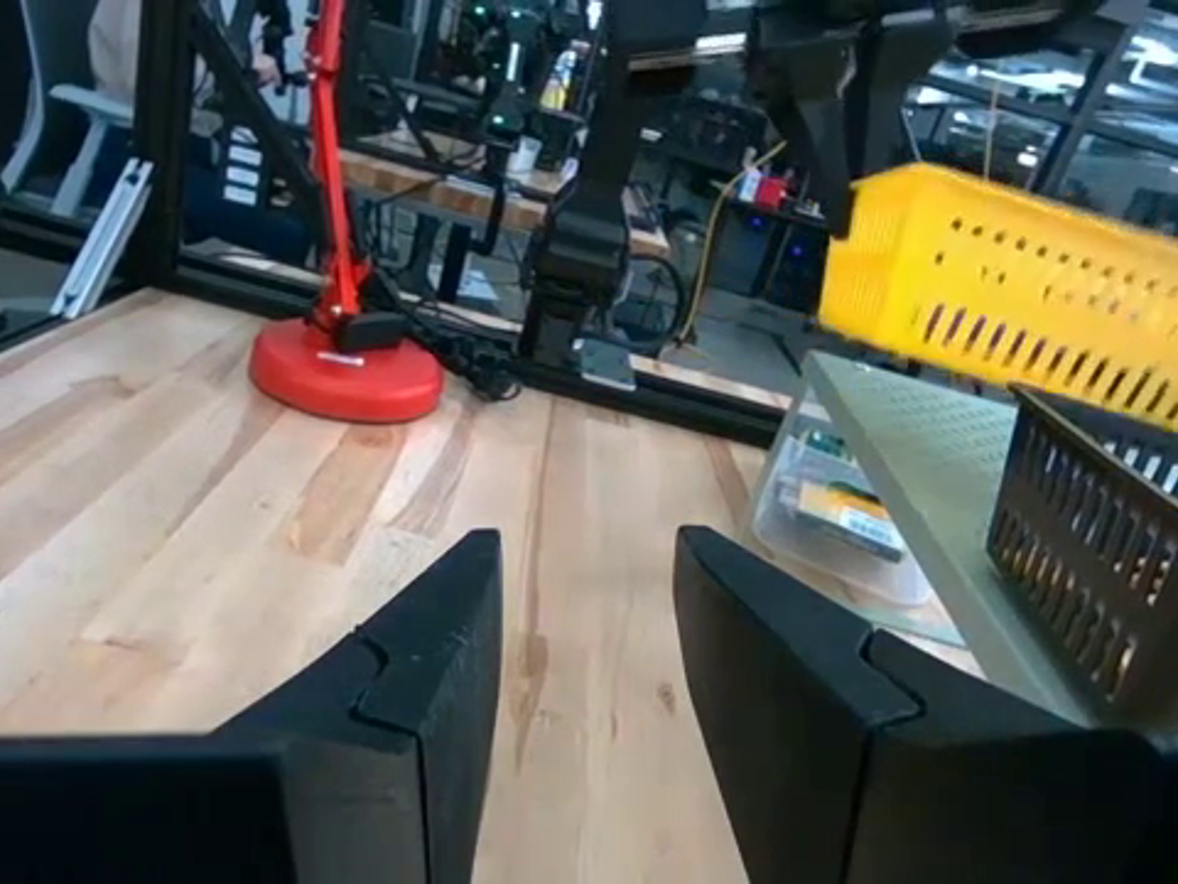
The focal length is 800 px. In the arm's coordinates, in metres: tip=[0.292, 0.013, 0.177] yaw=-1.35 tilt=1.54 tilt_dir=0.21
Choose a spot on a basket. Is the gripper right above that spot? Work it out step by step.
Basket: pixel (1154, 536)
Spot straight below the gripper: below the picture
Gap right in the picture ≈ 0.127 m
Gap up in the picture ≈ 0.055 m
Picture right, in the arm's axes = (cos(yaw), sin(yaw)) = (cos(-1.35), sin(-1.35)) = (0.219, -0.976)
Picture up, in the arm's axes = (-sin(yaw), cos(yaw)) = (0.976, 0.219)
Move = gap right * picture right + gap up * picture up = 0.127 * (0.219, -0.976) + 0.055 * (0.976, 0.219) = (0.081, -0.112) m
Target = tip + move = (0.292, 0.013) + (0.081, -0.112) = (0.373, -0.099) m
Length of the move = sqrt(0.081^2 + (-0.112)^2) = 0.138 m
Lined up (within 0.02 m)? 0.138 >= 0.02, so no
